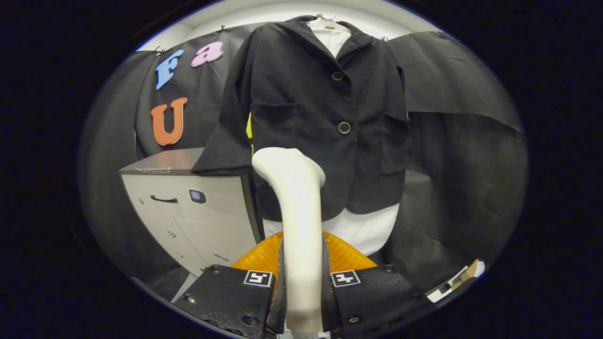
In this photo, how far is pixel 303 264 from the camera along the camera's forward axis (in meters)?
0.09

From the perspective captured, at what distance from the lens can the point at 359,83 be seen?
26.0cm

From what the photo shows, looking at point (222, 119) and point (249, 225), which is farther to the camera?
point (249, 225)

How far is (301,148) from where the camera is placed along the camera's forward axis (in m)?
0.28

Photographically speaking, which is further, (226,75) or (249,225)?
(226,75)

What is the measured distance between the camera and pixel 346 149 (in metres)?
0.29

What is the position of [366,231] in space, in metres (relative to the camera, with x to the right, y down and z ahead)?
(0.149, 0.170, 0.326)

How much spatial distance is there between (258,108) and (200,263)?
2.394 feet

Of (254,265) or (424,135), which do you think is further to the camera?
(424,135)

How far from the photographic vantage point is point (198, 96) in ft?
1.82

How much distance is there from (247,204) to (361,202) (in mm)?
261

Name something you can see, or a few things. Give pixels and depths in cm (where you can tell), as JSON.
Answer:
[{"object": "white garment steamer", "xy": [294, 197]}, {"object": "white shirt", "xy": [362, 228], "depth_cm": 32.5}, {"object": "grey cabinet", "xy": [188, 207], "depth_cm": 30.0}, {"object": "black buttoned jacket", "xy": [320, 117], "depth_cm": 27.3}]

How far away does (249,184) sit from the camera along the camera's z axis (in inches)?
12.60

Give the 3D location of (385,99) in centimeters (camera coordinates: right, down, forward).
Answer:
(18.5, -19.2, 27.7)

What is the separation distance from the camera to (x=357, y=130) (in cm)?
28.7

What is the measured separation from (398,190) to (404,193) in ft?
2.12

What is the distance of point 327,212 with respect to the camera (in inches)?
11.03

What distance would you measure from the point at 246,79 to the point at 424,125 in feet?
2.98
